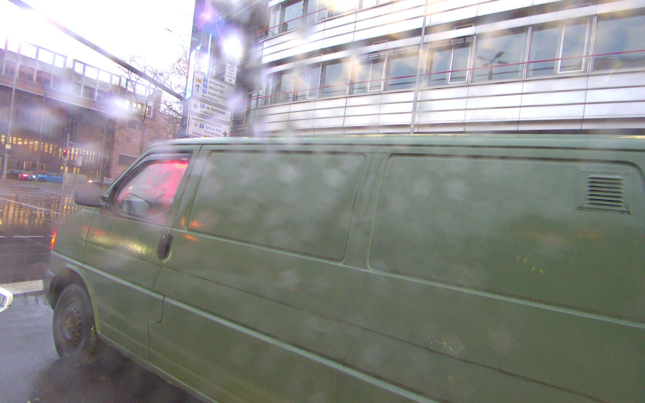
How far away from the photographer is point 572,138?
1.25 metres

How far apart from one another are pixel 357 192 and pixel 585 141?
2.70 ft

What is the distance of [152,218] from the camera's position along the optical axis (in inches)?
105

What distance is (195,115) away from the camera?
50.2 feet

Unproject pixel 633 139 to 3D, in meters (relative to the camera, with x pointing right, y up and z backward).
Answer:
(1.04, 0.23, -1.12)

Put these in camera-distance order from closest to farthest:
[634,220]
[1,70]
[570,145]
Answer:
[634,220] < [570,145] < [1,70]

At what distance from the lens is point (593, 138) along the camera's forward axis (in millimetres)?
1189

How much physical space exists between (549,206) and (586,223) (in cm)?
18

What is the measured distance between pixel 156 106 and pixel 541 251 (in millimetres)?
16524

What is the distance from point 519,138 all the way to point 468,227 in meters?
0.47

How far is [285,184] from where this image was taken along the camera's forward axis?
1.65 metres

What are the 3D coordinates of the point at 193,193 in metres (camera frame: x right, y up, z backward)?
(-0.83, 0.11, -2.11)

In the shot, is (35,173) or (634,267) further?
(35,173)

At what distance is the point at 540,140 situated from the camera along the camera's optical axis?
130 centimetres

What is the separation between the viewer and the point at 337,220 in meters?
1.42

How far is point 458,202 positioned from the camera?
1381 mm

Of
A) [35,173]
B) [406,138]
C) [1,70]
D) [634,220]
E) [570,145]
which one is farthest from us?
[1,70]

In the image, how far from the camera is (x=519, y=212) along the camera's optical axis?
3.80 feet

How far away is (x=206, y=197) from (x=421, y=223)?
1.37 meters

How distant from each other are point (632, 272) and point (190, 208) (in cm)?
210

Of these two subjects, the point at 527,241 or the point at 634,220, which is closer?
the point at 634,220

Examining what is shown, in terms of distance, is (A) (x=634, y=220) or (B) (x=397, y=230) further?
(B) (x=397, y=230)

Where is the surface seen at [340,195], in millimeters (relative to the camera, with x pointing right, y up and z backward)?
(74, 62, -1474)
